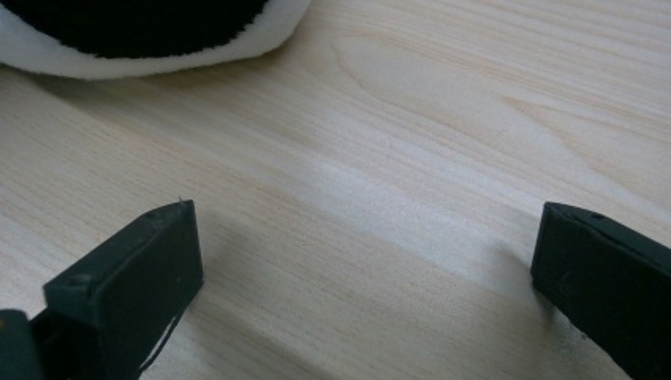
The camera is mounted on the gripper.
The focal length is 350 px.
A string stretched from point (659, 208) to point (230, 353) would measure 5.2 inches.
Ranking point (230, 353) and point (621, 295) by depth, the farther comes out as point (230, 353).
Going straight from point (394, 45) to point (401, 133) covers 1.7 inches.
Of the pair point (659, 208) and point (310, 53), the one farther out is point (310, 53).
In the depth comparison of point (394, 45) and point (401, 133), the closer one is point (401, 133).
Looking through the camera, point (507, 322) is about 3.6 inches away.
